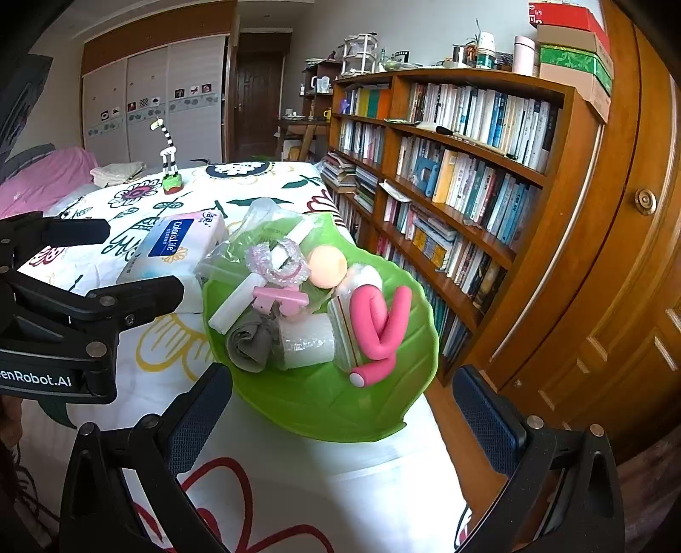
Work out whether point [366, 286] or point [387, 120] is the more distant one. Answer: Point [387, 120]
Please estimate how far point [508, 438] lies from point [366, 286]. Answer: 15.5 centimetres
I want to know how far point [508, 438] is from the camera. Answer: 5.7 centimetres
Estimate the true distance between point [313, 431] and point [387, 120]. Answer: 115.4 centimetres
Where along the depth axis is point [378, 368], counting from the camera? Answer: 17.0 centimetres
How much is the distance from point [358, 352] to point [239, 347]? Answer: 8.2 centimetres
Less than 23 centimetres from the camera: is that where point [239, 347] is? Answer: Yep
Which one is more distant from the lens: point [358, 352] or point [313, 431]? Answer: Point [358, 352]
